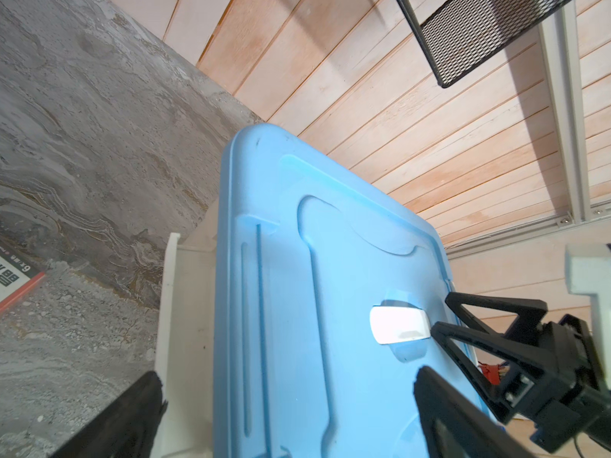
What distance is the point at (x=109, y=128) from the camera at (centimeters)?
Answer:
It's roughly 26.2 centimeters from the lens.
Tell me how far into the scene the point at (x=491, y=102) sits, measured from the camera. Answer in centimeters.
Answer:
It's 48.2 centimeters away.
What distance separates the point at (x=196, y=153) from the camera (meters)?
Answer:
Estimated at 0.336 meters.
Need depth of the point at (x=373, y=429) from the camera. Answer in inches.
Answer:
I'd estimate 5.7 inches.
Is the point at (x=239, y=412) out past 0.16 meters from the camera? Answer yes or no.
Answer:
No
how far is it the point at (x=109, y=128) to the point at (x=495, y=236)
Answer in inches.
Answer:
Approximately 39.5 inches.
